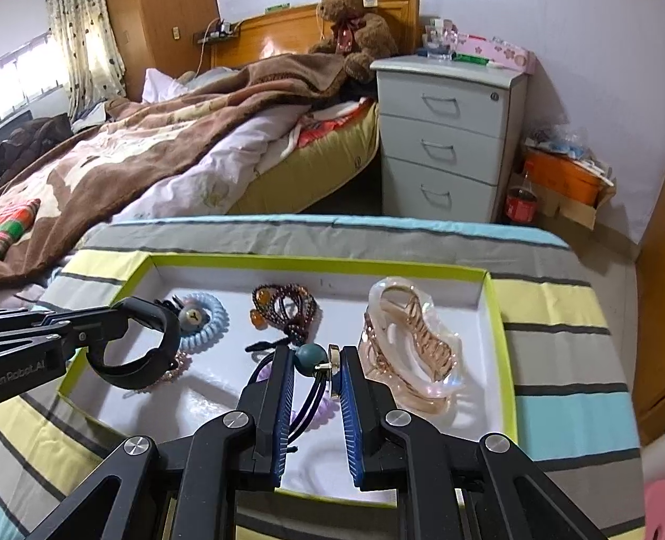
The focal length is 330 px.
Distance from camera: which is greater, the point at 153,81 or the point at 314,295?
Answer:
The point at 153,81
From where this photo was taken, how far away is the point at 220,45? I need it in cm. Roughly is fine. Write numbers in words.
Answer:
One hundred sixty-one centimetres
Order the point at 490,123 and the point at 115,136 by distance to the camera: which is closest?
Answer:
The point at 490,123
Where along the depth axis is the point at 452,381, counting from the camera? I need it in cm. Roughly is fine. Write numbers in words.
Answer:
Fourteen centimetres
Say the depth of the point at 74,250. I need it in cm. Roughly is fine. Write numbers in words.
Answer:
Forty-four centimetres
How far is it from the point at 452,381 over to the point at 74,250? I need it in cm. Roughly is fine. Write numbers in words.
Answer:
Sixty centimetres
